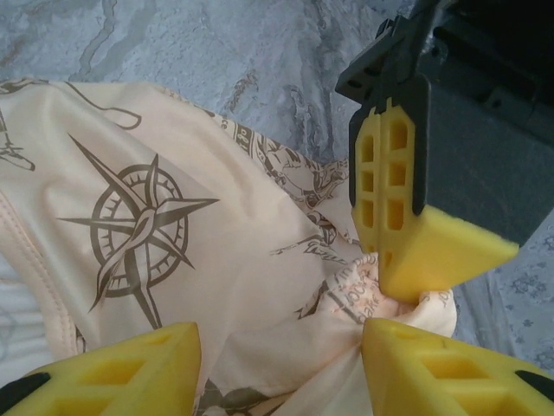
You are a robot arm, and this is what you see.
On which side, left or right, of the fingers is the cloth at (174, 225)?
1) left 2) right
1
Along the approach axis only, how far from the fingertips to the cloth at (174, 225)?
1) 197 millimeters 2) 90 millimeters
2
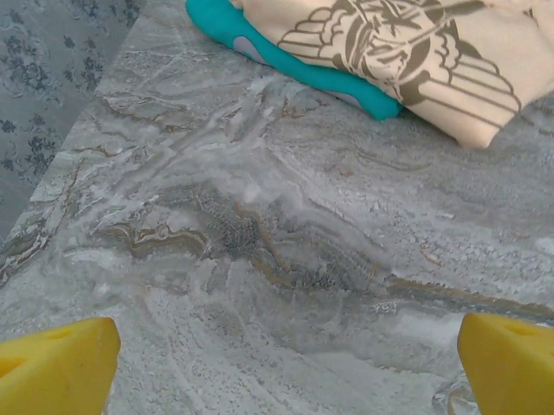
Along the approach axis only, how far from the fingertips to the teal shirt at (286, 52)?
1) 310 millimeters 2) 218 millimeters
2
